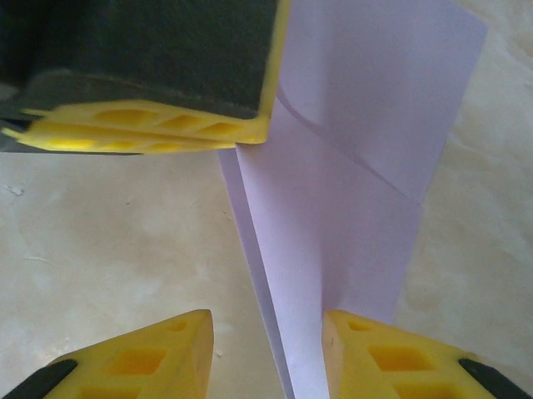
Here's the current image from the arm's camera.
The paper at pixel (326, 195): left or right of the hand?
Confirmed: right.
How far forward, along the gripper's axis, is the paper at pixel (326, 195) from the tips of the jaws, in centimetres?
The paper at pixel (326, 195) is 5 centimetres ahead.
Report the paper at pixel (326, 195)'s offset above or below the gripper's aim line in the gripper's frame. I need it in centimetres.
Jog 2 centimetres up.
